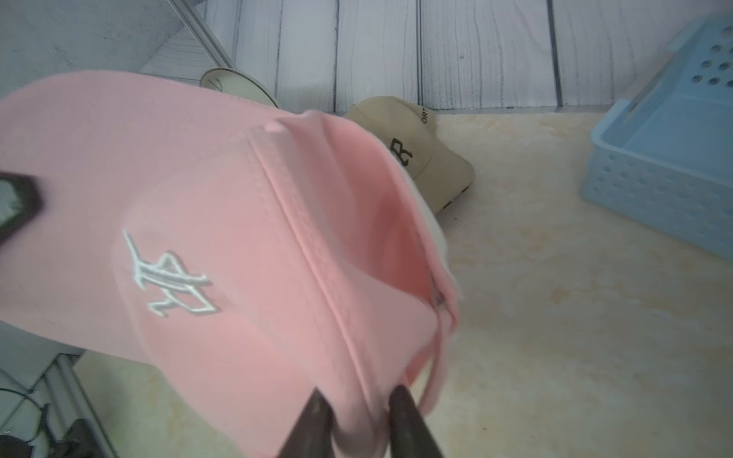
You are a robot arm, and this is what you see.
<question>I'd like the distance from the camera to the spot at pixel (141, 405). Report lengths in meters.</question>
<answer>~0.401 meters.</answer>
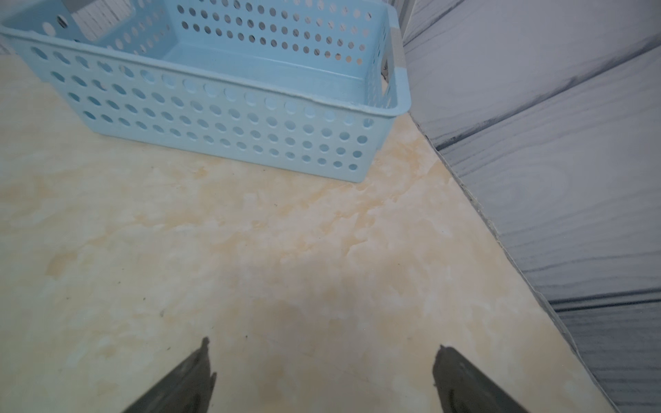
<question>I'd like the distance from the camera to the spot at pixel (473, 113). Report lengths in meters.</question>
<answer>~0.289 meters.</answer>
